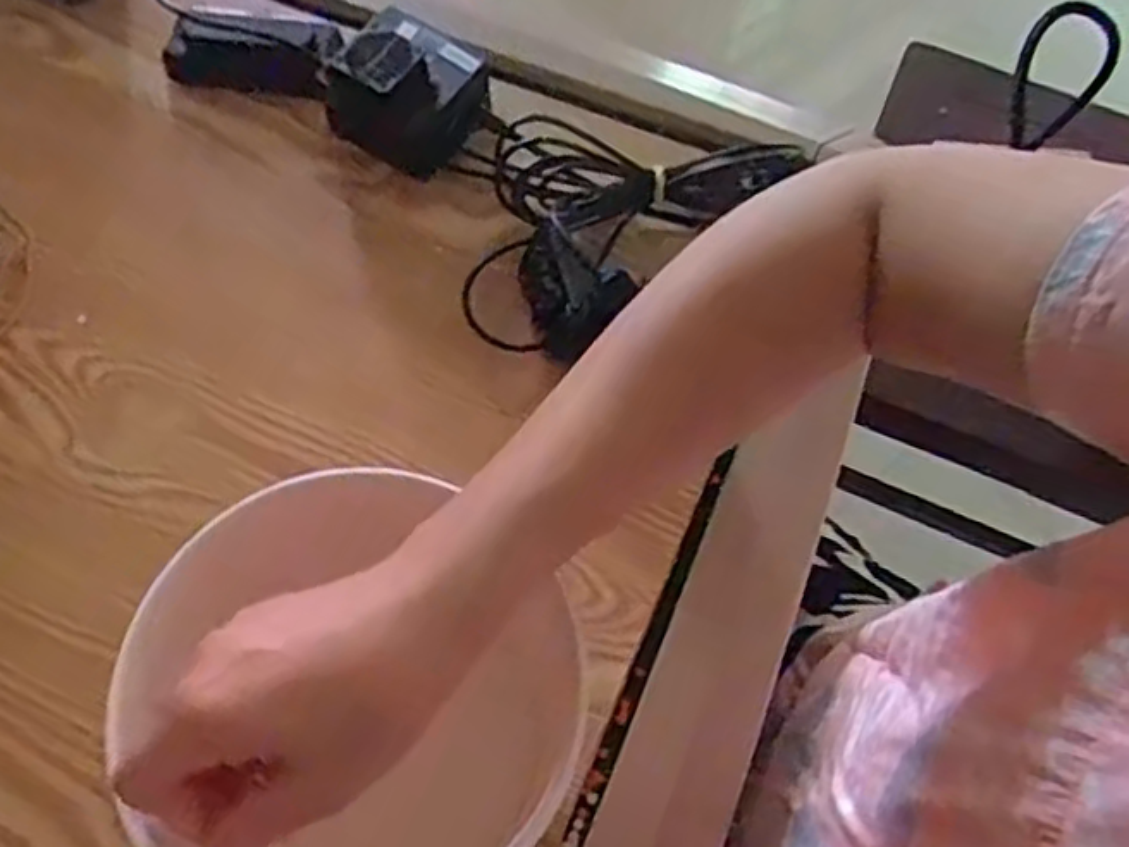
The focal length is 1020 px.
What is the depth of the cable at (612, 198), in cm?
56.7
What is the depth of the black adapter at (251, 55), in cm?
62.8
